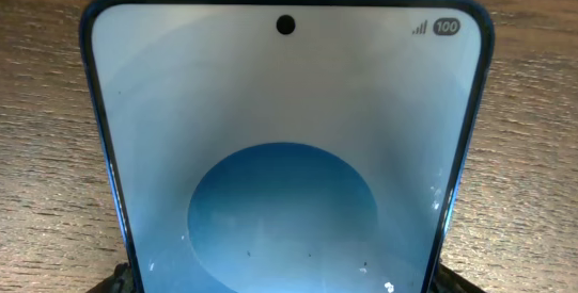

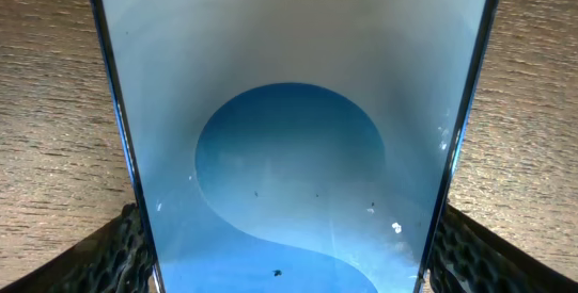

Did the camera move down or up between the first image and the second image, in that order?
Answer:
down
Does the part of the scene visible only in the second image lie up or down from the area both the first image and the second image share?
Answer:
down
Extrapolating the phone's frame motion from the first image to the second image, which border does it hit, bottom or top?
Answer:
top
